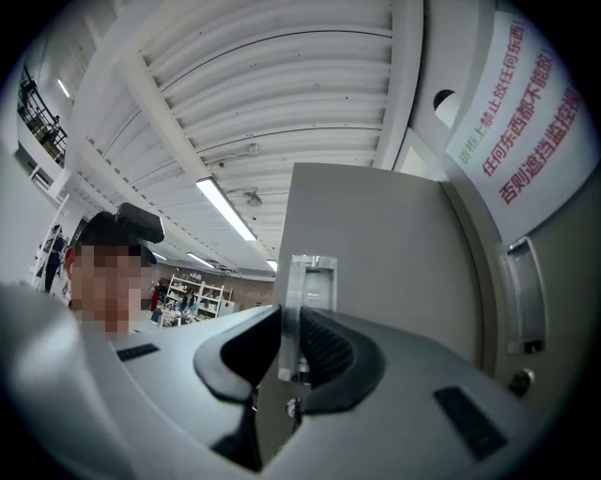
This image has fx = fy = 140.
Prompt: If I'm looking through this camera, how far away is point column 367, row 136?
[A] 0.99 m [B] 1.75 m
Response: A

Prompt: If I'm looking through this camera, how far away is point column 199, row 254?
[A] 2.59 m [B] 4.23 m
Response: B

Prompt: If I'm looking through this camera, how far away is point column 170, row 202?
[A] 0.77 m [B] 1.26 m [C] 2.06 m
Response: C

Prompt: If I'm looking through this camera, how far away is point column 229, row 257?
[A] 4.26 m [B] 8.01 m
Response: A

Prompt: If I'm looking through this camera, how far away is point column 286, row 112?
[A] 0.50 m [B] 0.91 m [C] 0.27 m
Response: B

